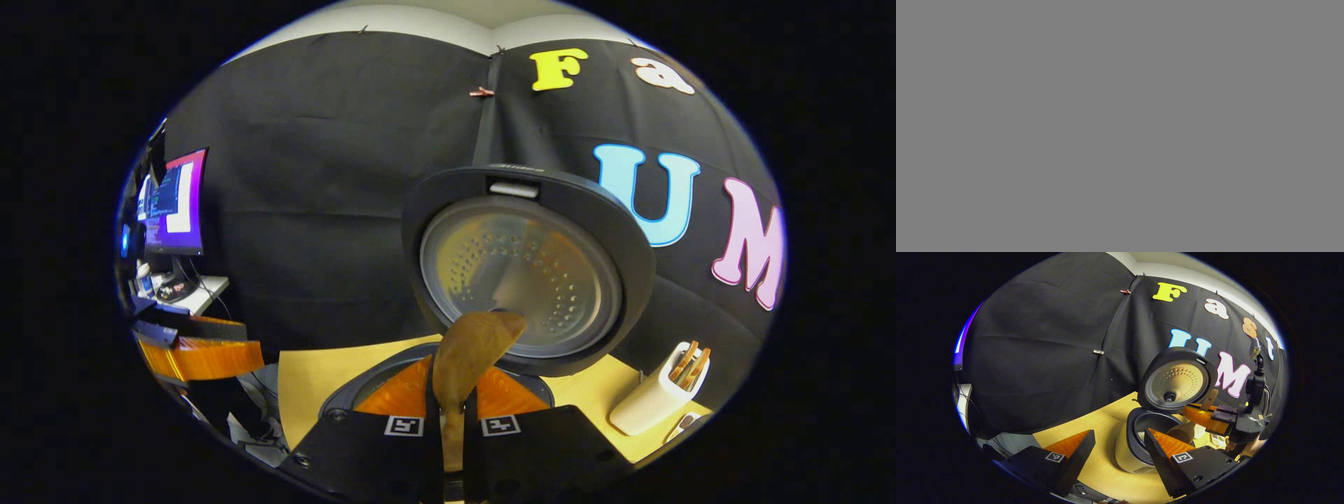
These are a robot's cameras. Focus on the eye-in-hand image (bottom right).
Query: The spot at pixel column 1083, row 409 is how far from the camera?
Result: The camera is 1008 millimetres from the spot at pixel column 1083, row 409.
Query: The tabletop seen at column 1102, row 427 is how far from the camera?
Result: The camera is 388 millimetres from the tabletop seen at column 1102, row 427.
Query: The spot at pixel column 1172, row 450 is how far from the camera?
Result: The camera is 78 millimetres from the spot at pixel column 1172, row 450.
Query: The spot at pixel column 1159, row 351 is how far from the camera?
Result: The camera is 810 millimetres from the spot at pixel column 1159, row 351.
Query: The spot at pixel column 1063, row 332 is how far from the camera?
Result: The camera is 579 millimetres from the spot at pixel column 1063, row 332.
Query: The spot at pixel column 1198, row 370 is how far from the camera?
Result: The camera is 262 millimetres from the spot at pixel column 1198, row 370.
